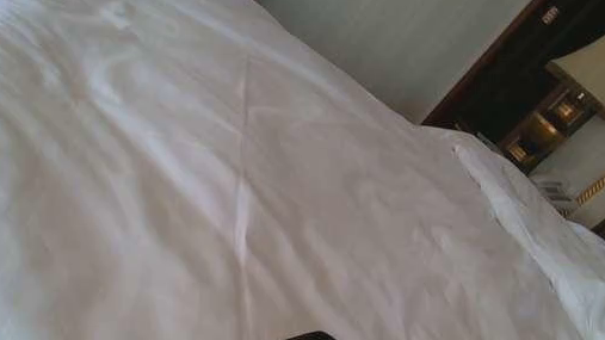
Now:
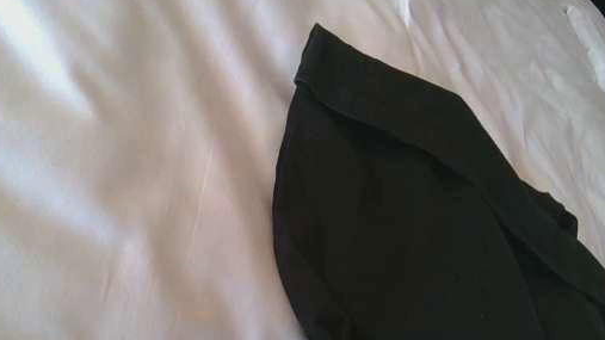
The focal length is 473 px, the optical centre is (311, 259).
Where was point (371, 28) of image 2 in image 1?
[185, 291]
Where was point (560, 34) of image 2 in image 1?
[447, 180]
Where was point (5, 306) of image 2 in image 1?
out of view
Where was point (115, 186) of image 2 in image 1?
out of view
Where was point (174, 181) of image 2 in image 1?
out of view
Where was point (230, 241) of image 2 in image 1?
out of view
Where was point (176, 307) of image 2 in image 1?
out of view
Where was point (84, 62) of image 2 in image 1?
out of view
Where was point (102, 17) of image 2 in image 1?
out of view
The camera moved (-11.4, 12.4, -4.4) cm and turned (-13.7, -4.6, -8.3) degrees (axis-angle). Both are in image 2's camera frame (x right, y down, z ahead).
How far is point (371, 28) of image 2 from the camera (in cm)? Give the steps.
Same point in image 1: (185, 291)
Lens distortion: small
Corrected for the turn = (185, 291) rotated by (13.7, 4.6, 8.3) degrees = (228, 162)
Disparity in x = 228 - 371 = -143 px
Pixels from centre = 228 - 311 = -83 px
Depth = (focal length * move right - pixels from centre * move ahead) / disparity = (473 * (-11.4) - (-83) * (-4.4)) / (-143) = (-5392.2 - 365.2) / (-143) = -5757.4 / (-143) = 40.3 cm
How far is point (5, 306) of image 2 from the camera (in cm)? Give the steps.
Same point in image 1: out of view, so can't triangulate
Depth by eye ≈ 14.3 cm
